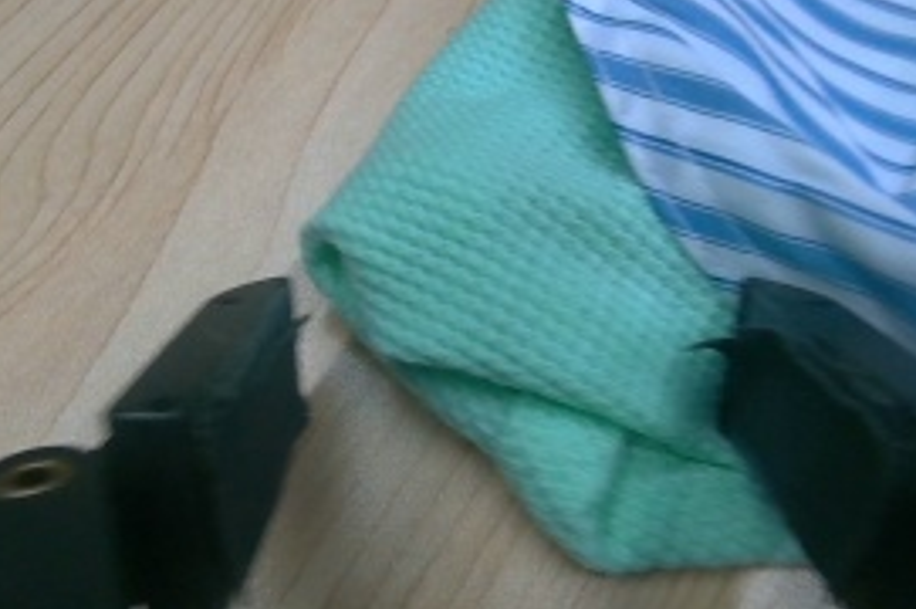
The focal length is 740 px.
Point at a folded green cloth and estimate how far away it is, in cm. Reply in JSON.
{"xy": [508, 296], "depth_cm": 9.1}
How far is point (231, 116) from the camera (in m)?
0.13
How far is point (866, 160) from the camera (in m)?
0.11
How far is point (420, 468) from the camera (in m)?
0.10
